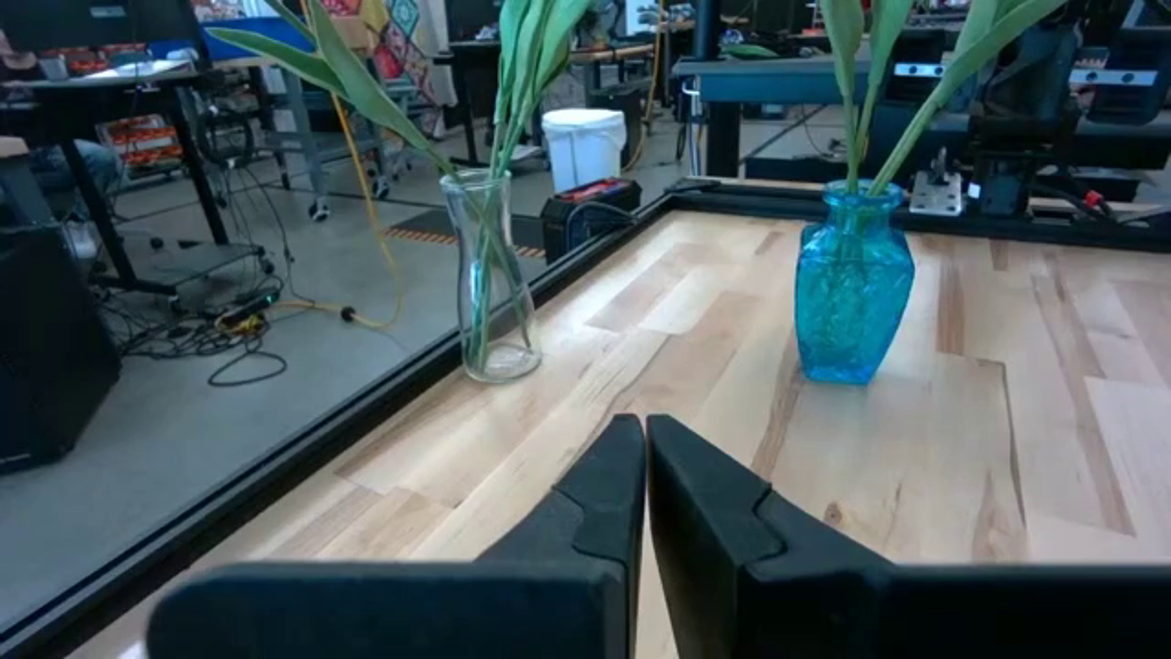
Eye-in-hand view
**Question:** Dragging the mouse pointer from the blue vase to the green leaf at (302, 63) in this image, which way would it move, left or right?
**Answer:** left

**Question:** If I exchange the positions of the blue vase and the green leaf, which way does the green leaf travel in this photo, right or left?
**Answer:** right

